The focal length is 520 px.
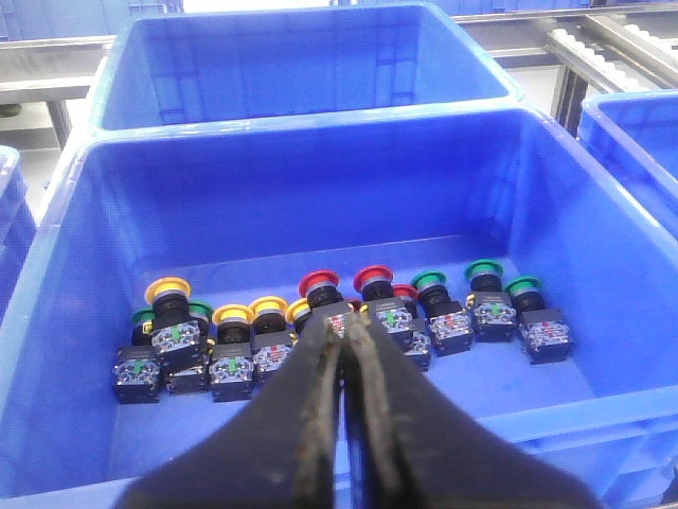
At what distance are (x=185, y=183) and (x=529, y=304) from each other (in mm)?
339

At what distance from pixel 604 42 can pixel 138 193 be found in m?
1.053

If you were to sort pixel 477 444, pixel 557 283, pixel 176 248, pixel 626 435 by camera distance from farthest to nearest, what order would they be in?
pixel 176 248, pixel 557 283, pixel 626 435, pixel 477 444

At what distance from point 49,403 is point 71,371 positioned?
3.9cm

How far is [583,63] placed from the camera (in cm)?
105.5

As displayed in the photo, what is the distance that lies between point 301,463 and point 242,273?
0.495 m

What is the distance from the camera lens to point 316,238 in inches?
22.11

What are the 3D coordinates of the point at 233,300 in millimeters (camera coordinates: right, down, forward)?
(-107, 70, 521)

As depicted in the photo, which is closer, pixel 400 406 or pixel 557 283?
pixel 400 406

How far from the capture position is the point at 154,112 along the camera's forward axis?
0.727 m

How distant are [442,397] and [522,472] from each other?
0.022m

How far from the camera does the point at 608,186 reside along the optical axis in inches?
15.96

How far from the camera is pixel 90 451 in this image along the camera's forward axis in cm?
36.6

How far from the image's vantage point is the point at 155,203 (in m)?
0.496

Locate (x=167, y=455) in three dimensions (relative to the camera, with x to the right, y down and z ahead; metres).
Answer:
(-0.138, 0.180, 0.419)

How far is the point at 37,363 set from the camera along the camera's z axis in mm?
304

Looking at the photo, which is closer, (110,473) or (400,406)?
(400,406)

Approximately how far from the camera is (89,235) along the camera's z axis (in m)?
0.418

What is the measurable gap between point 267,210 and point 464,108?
217 mm

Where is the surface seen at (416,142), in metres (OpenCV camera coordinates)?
(0.075, -0.086, 0.504)

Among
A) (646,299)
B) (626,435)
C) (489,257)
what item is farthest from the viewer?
(489,257)

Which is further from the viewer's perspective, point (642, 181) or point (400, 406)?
point (642, 181)

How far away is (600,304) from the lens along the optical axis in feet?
1.386
